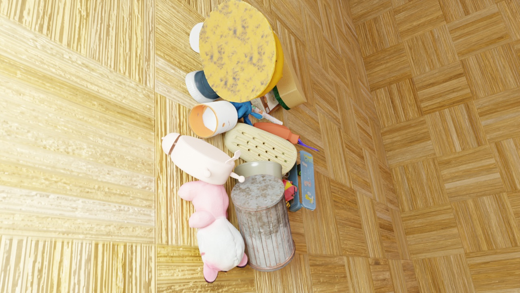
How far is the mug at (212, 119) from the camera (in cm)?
92.1
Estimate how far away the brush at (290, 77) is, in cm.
131.2
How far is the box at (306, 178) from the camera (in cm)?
125.1
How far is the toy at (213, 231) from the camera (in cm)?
80.8
